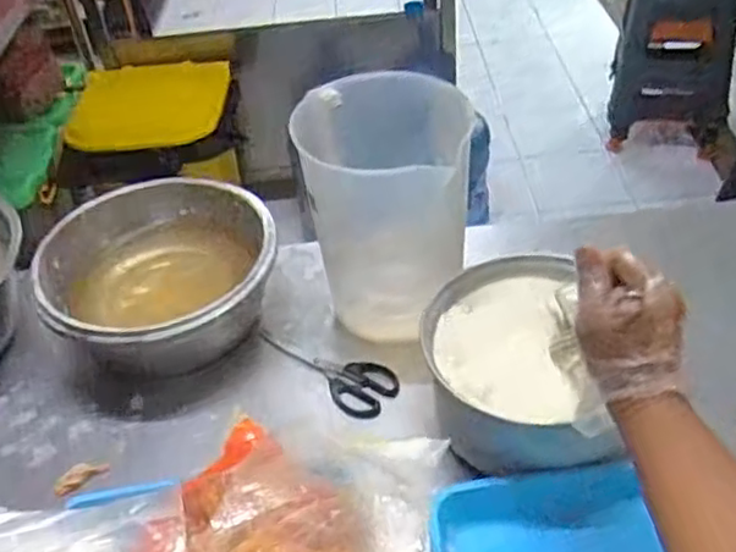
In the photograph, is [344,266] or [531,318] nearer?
[531,318]

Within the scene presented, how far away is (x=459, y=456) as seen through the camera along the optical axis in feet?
2.686

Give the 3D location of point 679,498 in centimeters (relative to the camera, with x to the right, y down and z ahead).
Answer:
(19.7, 14.1, 49.5)

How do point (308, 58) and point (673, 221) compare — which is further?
point (308, 58)

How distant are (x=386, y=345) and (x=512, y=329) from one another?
19.9cm

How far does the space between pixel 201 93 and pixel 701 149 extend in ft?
4.866

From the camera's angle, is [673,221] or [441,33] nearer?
[673,221]

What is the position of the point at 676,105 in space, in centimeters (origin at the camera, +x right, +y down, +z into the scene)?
(94.9, -52.4, 240.0)

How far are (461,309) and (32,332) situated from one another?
55.6 cm

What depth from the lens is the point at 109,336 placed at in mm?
850

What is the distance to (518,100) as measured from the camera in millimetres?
2753

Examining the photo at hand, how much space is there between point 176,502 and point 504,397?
1.041ft

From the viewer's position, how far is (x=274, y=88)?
230.0 cm

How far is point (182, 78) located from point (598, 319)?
1.636 m

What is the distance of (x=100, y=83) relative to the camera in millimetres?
1937

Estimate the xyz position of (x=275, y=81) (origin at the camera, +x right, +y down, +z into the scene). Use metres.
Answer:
(-0.271, -0.572, 2.290)

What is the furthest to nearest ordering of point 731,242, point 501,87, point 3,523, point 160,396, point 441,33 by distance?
point 501,87 → point 441,33 → point 731,242 → point 160,396 → point 3,523

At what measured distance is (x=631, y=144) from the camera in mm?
2518

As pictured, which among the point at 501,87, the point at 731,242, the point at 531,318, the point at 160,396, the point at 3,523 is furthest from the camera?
the point at 501,87

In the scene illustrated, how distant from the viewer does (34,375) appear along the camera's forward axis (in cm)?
96.3

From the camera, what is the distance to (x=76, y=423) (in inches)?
35.45

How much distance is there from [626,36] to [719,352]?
111.6cm

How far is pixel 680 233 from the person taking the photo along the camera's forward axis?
1.772m
